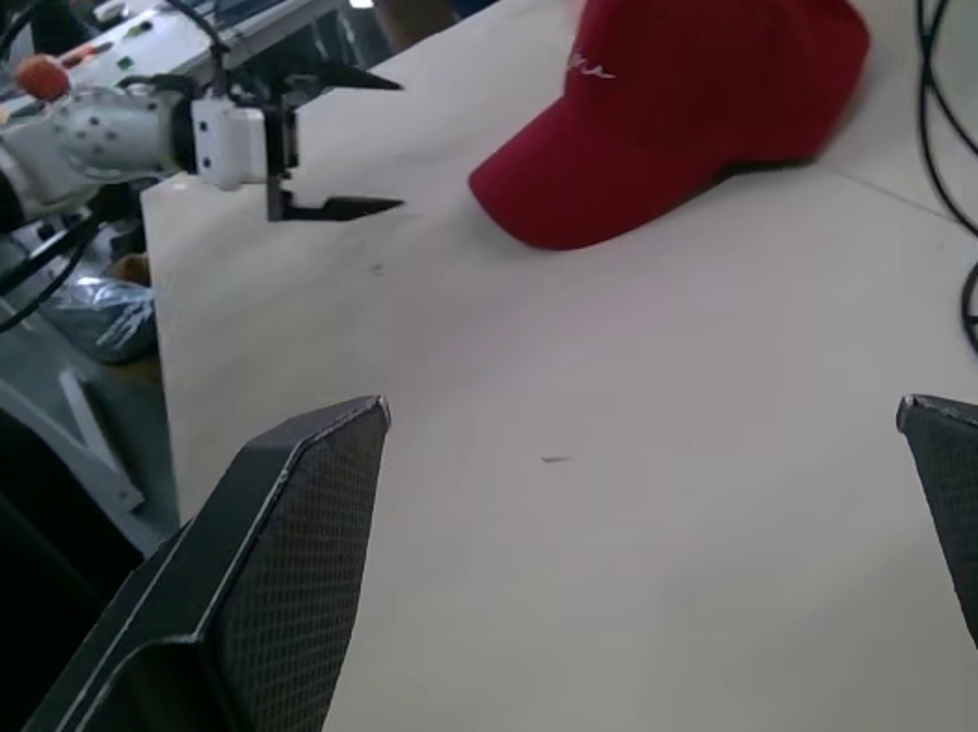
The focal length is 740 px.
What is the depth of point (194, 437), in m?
0.43
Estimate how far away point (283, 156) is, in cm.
48.0
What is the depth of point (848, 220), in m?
0.39
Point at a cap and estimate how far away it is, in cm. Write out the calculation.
Position in the image: (694, 77)
Endpoints: (574, 41), (765, 164)
Size in pixels = √((765 - 574)² + (164 - 41)²) = 227 px
Physical size ≈ 14.2 cm
Depth = focal length × physical size / size in pixels = 740 × 14.2 / 227 = 46.3 cm
